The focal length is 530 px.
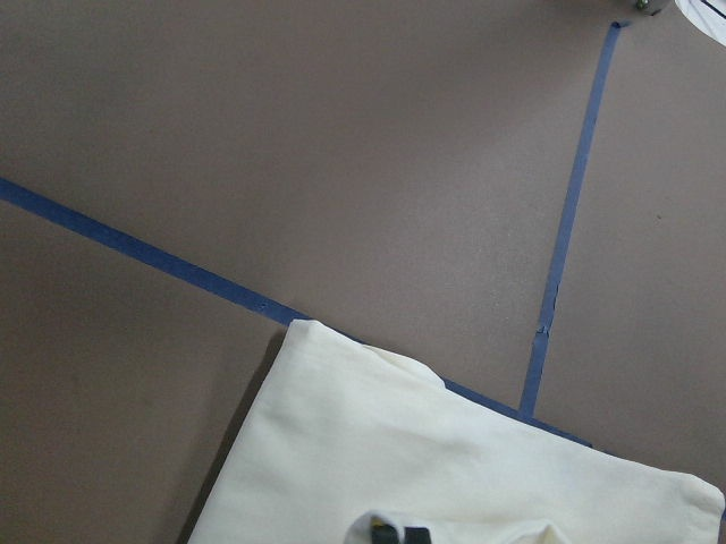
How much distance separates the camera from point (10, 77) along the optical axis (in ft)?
0.918

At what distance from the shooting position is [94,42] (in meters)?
0.299

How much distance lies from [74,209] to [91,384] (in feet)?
0.296

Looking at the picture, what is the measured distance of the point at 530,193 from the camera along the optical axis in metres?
0.360

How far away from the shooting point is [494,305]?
32.7 cm

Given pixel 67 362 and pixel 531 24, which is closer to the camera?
pixel 67 362

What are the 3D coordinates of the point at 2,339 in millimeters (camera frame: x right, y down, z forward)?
(-167, 30, 244)

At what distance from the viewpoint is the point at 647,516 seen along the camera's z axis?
31.4 centimetres

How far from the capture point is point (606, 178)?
38.6 cm

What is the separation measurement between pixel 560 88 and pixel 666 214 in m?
0.123

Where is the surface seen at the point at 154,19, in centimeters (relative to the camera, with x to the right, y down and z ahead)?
(-12.5, -15.3, 31.4)

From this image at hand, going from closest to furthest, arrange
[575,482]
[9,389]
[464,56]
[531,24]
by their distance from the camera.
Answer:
[9,389], [575,482], [464,56], [531,24]

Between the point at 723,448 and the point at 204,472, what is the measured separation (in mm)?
329

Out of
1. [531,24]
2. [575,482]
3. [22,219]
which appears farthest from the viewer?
[531,24]

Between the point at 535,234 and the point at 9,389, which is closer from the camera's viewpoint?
the point at 9,389

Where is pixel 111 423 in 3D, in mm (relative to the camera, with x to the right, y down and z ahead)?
(-118, 70, 247)

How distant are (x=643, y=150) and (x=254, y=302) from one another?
32.0cm

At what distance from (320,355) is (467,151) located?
172 mm

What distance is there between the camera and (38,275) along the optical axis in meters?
0.256

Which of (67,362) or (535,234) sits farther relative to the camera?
(535,234)

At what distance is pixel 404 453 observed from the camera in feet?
0.927

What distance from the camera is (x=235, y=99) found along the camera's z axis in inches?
12.40

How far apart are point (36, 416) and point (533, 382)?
0.868 feet
